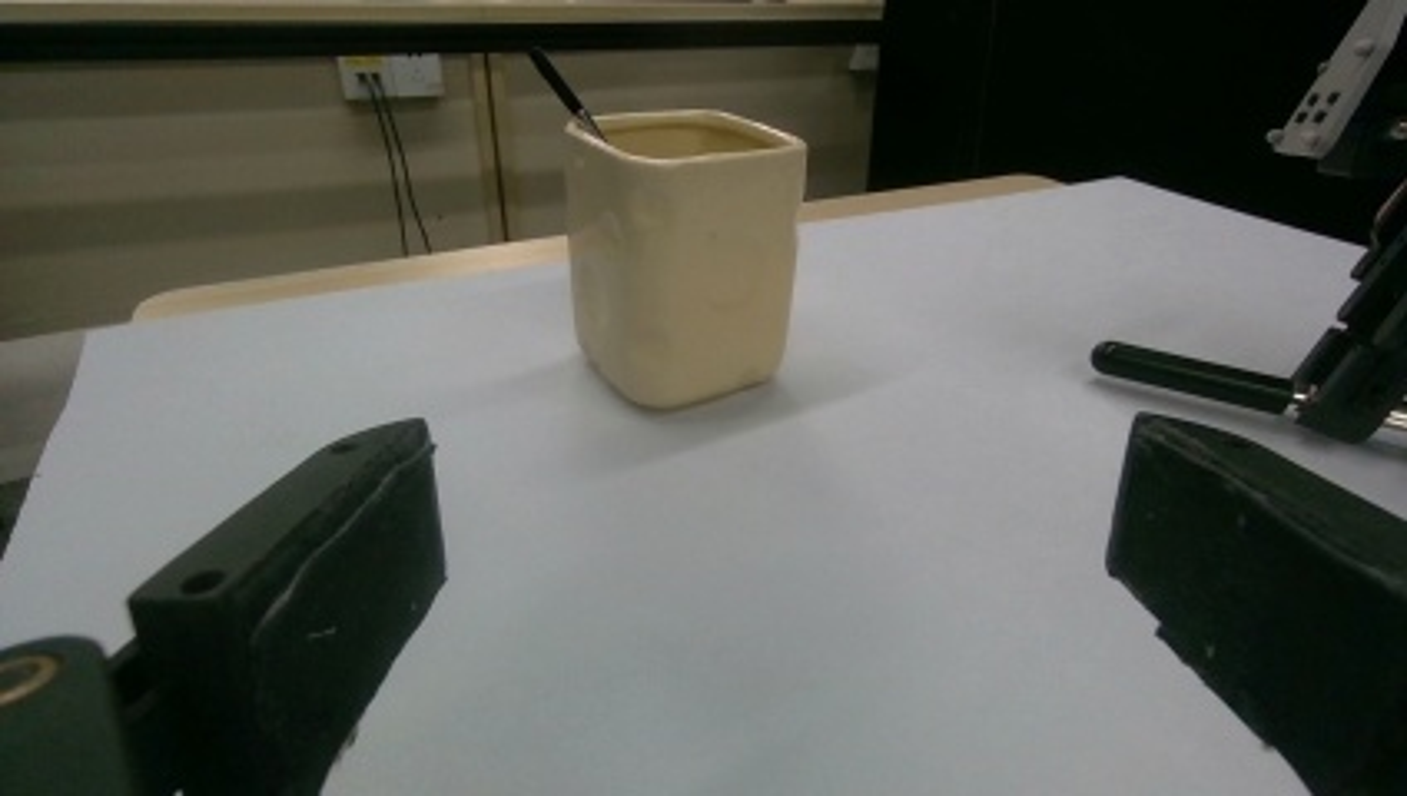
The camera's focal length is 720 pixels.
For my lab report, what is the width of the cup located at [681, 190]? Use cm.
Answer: 9.4 cm
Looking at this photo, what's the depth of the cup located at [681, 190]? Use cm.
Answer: 25.7 cm
